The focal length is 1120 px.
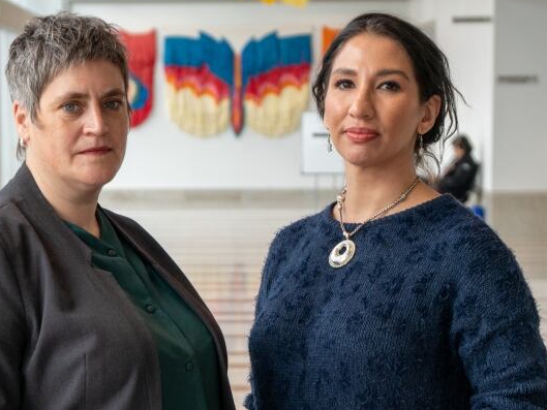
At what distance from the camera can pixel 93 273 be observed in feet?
6.57

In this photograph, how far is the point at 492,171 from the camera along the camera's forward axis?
66.3 ft

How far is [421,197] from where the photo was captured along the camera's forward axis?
2.21 metres

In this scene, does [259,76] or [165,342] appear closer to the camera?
[165,342]

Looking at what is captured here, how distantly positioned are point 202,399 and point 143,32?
22386mm

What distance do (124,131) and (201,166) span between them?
2217 centimetres

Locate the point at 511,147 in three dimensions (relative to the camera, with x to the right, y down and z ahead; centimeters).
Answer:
(424, -103, 2017)

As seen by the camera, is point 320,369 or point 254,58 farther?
point 254,58

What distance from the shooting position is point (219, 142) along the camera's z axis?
79.7 feet

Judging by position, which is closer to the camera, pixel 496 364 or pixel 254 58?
pixel 496 364

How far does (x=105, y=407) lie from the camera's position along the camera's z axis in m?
1.91

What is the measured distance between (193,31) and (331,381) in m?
22.3

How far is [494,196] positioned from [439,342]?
1837cm

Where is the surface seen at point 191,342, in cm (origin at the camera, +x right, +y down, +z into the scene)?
(-16, 27, 216)

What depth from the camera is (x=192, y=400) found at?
2.12 m

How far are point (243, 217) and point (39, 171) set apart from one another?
17.5 meters

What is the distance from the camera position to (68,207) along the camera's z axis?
2.09m

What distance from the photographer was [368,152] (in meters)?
2.18

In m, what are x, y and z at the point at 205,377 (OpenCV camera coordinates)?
(-0.13, 0.34, 2.19)

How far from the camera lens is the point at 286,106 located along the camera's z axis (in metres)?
24.0

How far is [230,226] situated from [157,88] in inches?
280
